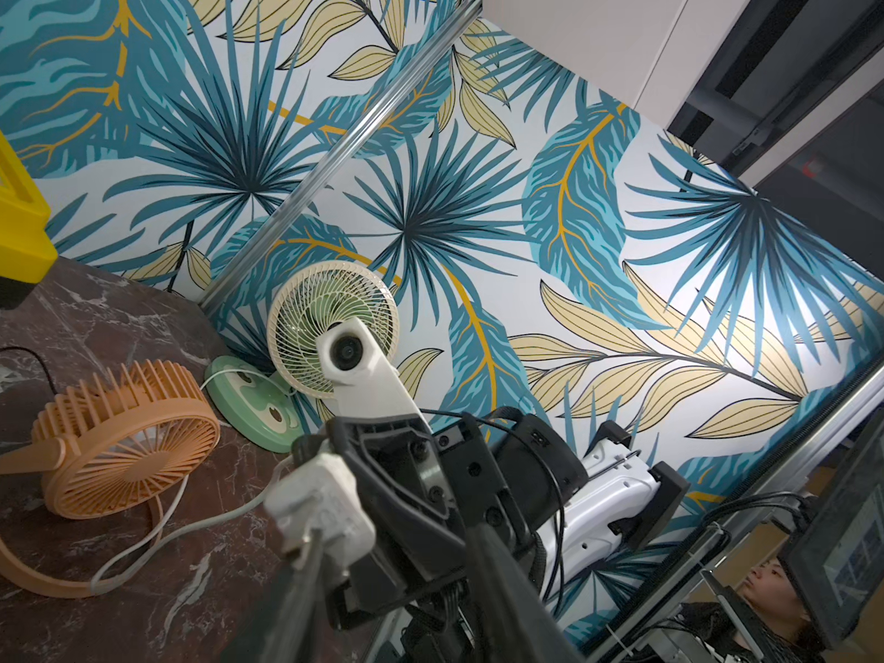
How far do the fingertips need to slide left or right to match up with the orange mini fan (centimetres)? Use signs: + is left. 21
In this picture, how far from the camera is the orange mini fan (centimetres)? 28
